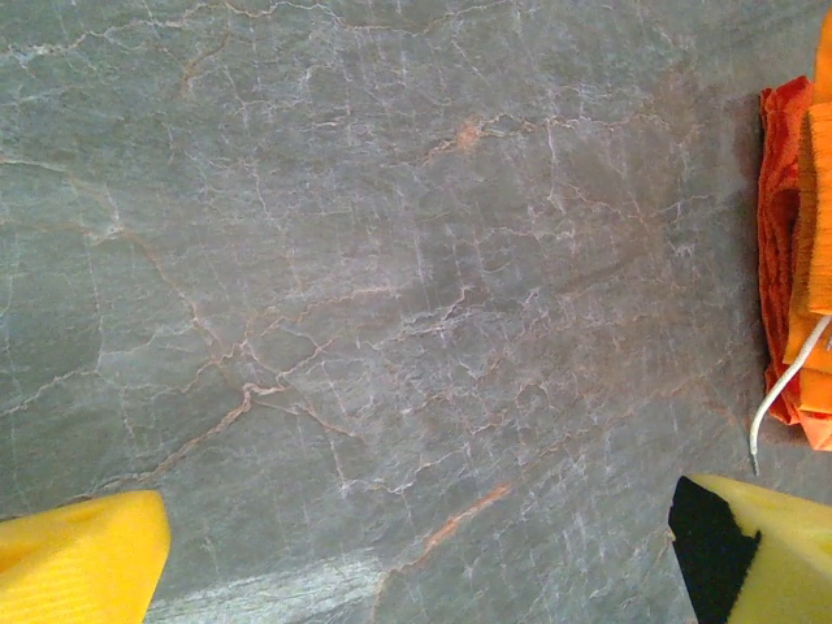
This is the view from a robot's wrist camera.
the cream drawstring lateral displacement: Right by 298 millimeters
the cream drawstring camera range: 375 millimeters
